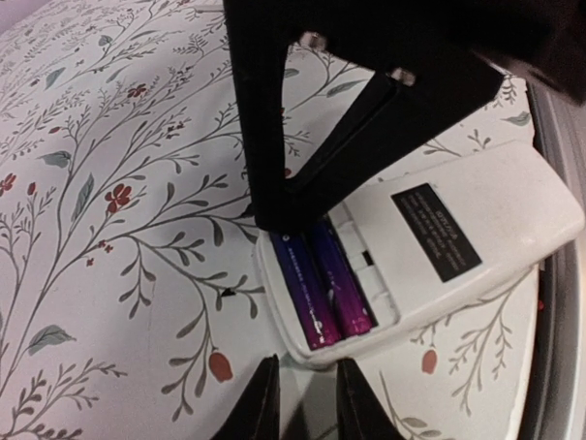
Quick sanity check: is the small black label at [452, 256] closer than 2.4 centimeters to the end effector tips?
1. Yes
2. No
2
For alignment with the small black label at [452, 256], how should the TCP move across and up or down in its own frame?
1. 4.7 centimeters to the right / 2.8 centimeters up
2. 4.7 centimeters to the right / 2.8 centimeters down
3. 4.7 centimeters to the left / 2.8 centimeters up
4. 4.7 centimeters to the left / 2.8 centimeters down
1
